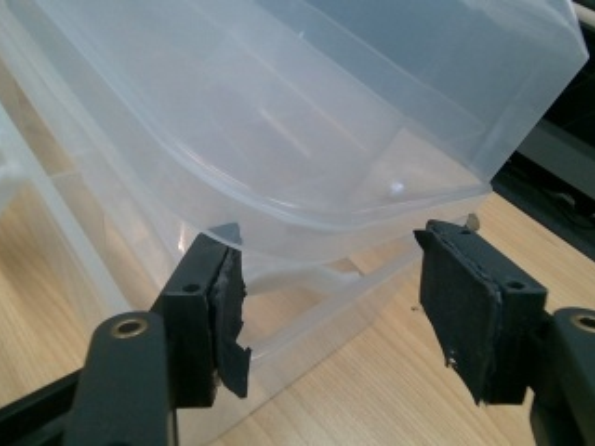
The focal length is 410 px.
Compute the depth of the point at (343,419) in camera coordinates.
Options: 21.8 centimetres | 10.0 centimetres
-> 21.8 centimetres
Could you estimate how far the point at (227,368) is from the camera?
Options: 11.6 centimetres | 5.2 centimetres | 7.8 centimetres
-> 7.8 centimetres
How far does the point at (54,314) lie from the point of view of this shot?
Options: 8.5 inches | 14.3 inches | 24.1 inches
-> 8.5 inches
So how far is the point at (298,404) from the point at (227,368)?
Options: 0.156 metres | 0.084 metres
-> 0.156 metres
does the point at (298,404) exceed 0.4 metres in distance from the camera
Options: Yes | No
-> No
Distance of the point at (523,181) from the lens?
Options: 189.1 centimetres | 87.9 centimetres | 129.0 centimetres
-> 189.1 centimetres
